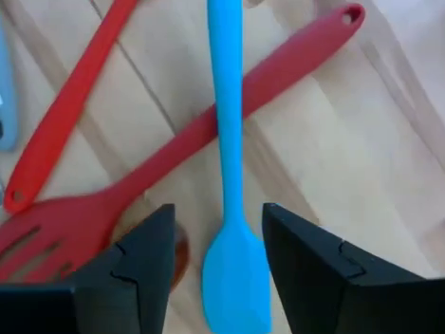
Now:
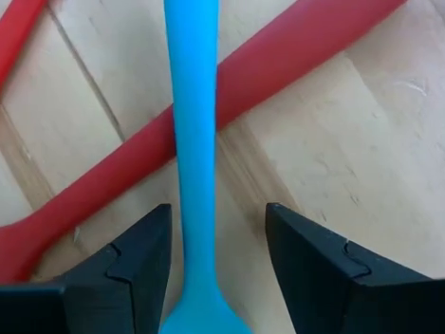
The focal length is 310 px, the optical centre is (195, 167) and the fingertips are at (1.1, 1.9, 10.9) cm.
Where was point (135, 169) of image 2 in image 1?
[187, 149]
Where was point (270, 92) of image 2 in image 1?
[270, 98]
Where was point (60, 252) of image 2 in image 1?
[134, 209]
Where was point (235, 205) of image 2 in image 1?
[249, 171]
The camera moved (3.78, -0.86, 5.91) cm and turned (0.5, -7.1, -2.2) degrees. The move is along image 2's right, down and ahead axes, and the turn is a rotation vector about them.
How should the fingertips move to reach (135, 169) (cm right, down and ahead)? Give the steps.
In image 1: (187, 149)
Lens distortion: small
Without the rotation = (187, 149) rotated by (-0.5, 7.1, 2.2) degrees = (226, 152)
Shift in x = 226 − 135 = 91 px
Pixels from centre = 226 − 195 = 31 px
Depth = (focal length × move right − pixels from centre × move ahead) ÷ shift = (310 × 3.78 − 31 × 5.91) ÷ 91 = (1171.8 − 183.21) ÷ 91 = 988.59 ÷ 91 = 10.9 cm
Right of the camera = (x − centre x) × depth ÷ focal length = (135 − 195) × 10.9 ÷ 310 = -2.1 cm
Down from the camera = (y − centre y) × depth ÷ focal length = (169 − 167) × 10.9 ÷ 310 = 0.1 cm
From the fingertips = (right, down, depth) − fingertips = (-2.1, 0.1, 10.9) − (1.1, 1.9, 10.9) = (-3.2, -1.8, 0.0) cm
Between the fingers? maybe
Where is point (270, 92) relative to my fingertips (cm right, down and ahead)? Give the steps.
In image 1: (270, 98)
Lens distortion: small
Without the rotation = (270, 98) rotated by (-0.5, 7.1, 2.2) degrees = (315, 102)
Shift in x = 315 − 270 = 45 px
Pixels from centre = 315 − 195 = 120 px
Depth = (focal length × move right − pixels from centre × move ahead) ÷ shift = (310 × 3.78 − 120 × 5.91) ÷ 45 = (1171.8 − 709.2) ÷ 45 = 462.6 ÷ 45 = 10.3 cm
Right of the camera = (x − centre x) × depth ÷ focal length = (270 − 195) × 10.3 ÷ 310 = 2.5 cm
Down from the camera = (y − centre y) × depth ÷ focal length = (92 − 167) × 10.3 ÷ 310 = -2.5 cm
From the fingertips = (right, down, depth) − fingertips = (2.5, -2.5, 10.3) − (1.1, 1.9, 10.9) = (1.4, -4.4, -0.6) cm
Between the fingers? no
